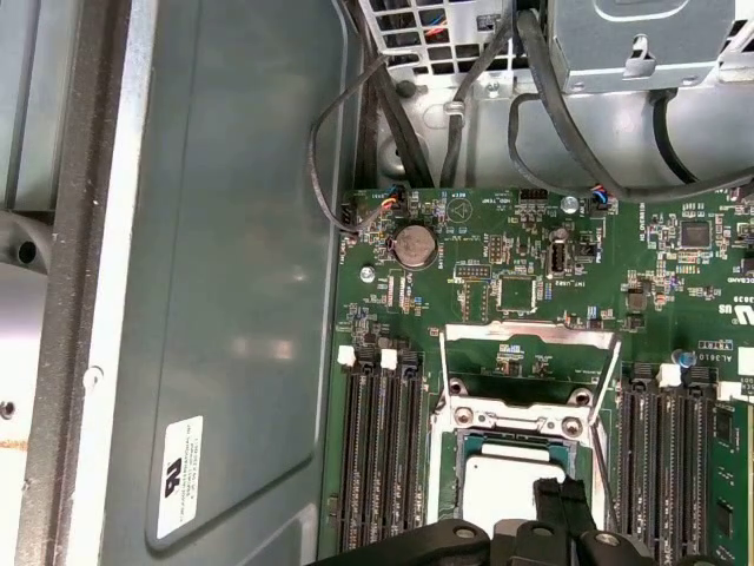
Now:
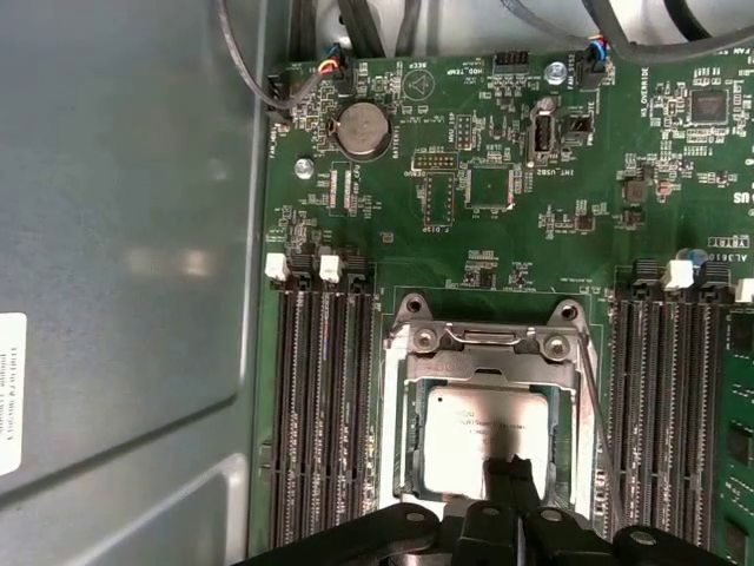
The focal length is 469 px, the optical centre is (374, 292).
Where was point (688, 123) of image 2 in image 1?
[679, 247]
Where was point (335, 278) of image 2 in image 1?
[392, 367]
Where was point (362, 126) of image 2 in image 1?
[414, 244]
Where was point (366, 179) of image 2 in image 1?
[417, 285]
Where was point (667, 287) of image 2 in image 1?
[660, 384]
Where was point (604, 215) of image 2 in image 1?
[611, 319]
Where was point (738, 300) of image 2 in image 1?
[719, 397]
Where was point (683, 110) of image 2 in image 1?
[675, 236]
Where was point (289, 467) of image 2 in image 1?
[351, 516]
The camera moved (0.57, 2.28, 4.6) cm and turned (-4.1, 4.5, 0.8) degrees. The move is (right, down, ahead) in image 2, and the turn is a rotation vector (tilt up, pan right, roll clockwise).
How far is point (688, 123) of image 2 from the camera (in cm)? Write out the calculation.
Same point in image 1: (679, 247)
Lens distortion: small
Without the rotation = (679, 247) rotated by (4.1, -4.5, -0.8) degrees = (631, 212)
Parallax in y = 212 - 123 = 89 px
Pixels from centre = 212 - 292 = -80 px
Depth = (focal length * move down - pixels from centre * move ahead) / parallax = (469 * 2.28 - (-80) * 4.6) / 89 = (1069.32 - (-368)) / 89 = 1437.32 / 89 = 16.1 cm
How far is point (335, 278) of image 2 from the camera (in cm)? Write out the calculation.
Same point in image 1: (392, 367)
Lens distortion: small
Without the rotation = (392, 367) rotated by (4.1, -4.5, -0.8) degrees = (356, 333)
Parallax in y = 333 - 278 = 55 px
Pixels from centre = 333 - 292 = 41 px
Depth = (focal length * move down - pixels from centre * move ahead) / parallax = (469 * 2.28 - 41 * 4.6) / 55 = (1069.32 - 188.6) / 55 = 880.72 / 55 = 16.0 cm
